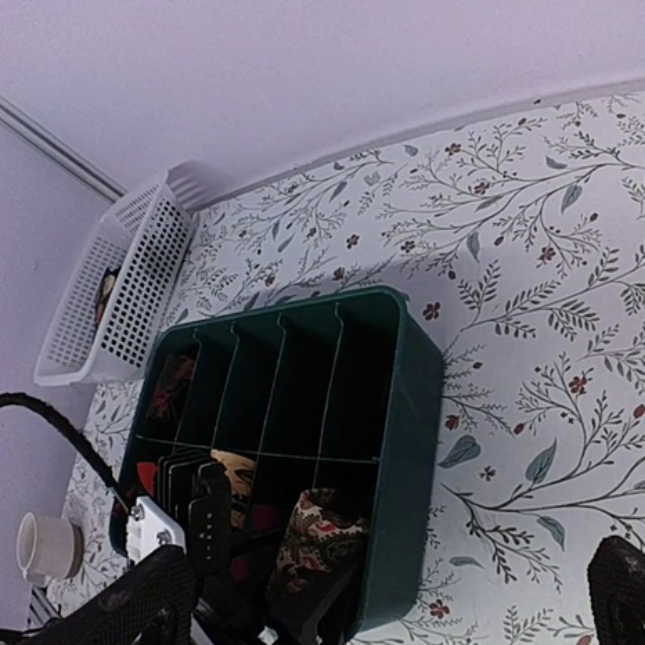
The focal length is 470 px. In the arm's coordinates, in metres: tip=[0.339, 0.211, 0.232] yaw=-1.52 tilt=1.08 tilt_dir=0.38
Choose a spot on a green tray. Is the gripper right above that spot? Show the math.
Green tray: at (332, 425)
Going straight down, the gripper lands at: (576, 566)
Offset right in the image: about -0.135 m
Offset up in the image: about 0.106 m
Image right, in the arm's axes = (cos(yaw), sin(yaw)) = (cos(-1.52), sin(-1.52)) = (0.051, -0.999)
Image up, in the arm's axes = (-sin(yaw), cos(yaw)) = (0.999, 0.051)
Move = offset right * image right + offset up * image up = -0.135 * (0.051, -0.999) + 0.106 * (0.999, 0.051) = (0.099, 0.140) m
Target = tip + move = (0.339, 0.211) + (0.099, 0.140) = (0.438, 0.351) m
Distance to move = sqrt(0.099^2 + 0.140^2) = 0.171 m
Lined up (within 0.02 m)? 0.171 >= 0.02, so no
